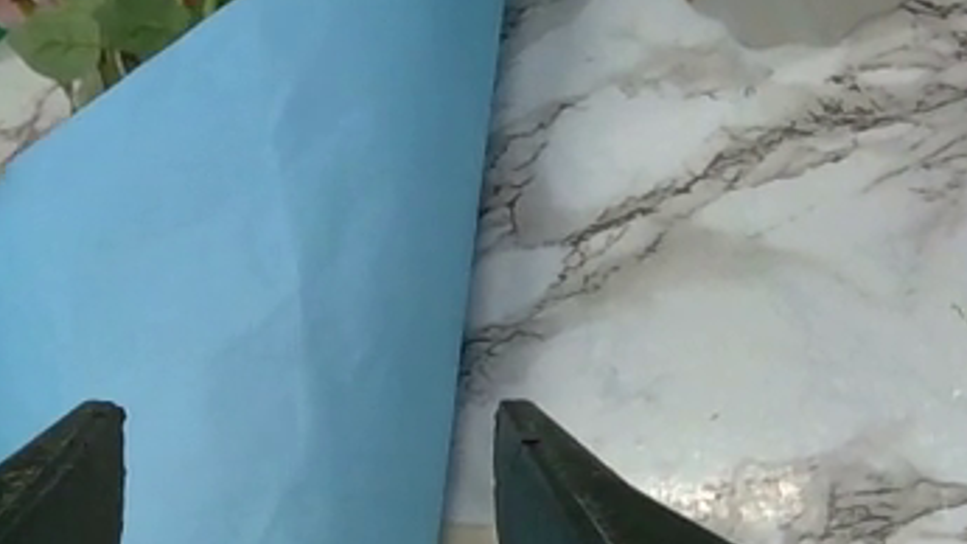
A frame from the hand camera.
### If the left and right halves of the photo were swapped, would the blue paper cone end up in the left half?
No.

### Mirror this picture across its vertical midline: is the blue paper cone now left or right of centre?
Right.

